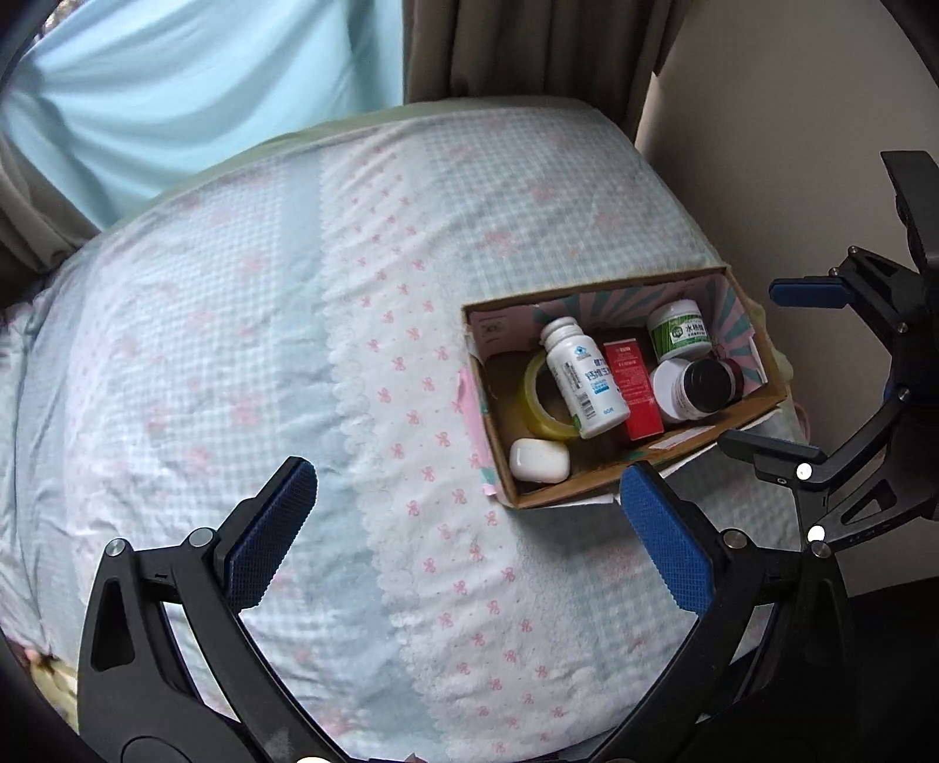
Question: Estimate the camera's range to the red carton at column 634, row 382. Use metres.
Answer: Roughly 0.361 metres from the viewpoint.

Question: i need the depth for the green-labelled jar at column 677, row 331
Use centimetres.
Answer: Maybe 36.3 centimetres.

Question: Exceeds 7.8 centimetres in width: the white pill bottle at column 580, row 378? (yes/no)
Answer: No

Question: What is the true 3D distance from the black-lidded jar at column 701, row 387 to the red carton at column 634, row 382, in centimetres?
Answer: Looks like 7.7 centimetres.

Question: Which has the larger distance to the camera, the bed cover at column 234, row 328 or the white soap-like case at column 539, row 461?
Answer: The farther one is the bed cover.

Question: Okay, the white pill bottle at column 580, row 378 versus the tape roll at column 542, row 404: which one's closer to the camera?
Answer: It's the white pill bottle.

